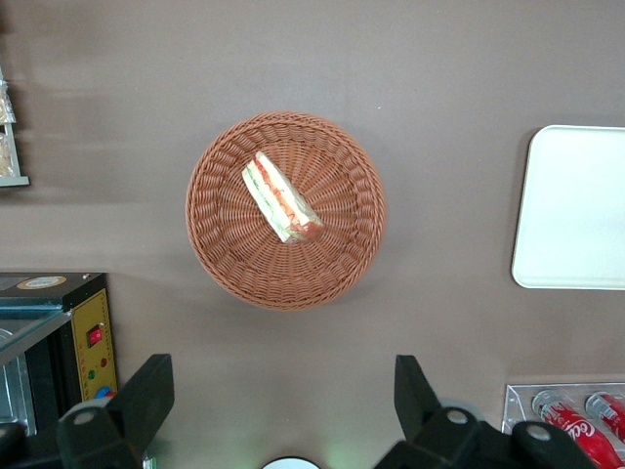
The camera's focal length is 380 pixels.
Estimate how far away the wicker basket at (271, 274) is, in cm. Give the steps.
True size ≈ 29.0 cm
Edge pixels: (215, 140), (355, 281)
Size in pixels = √((355 - 215)² + (281 - 140)²) = 199 px
Depth = focal length × true size / size in pixels = 380 × 29.0 / 199 = 55.4 cm
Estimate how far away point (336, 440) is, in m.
0.696
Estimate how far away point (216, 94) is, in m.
0.568
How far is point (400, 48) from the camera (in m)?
0.561
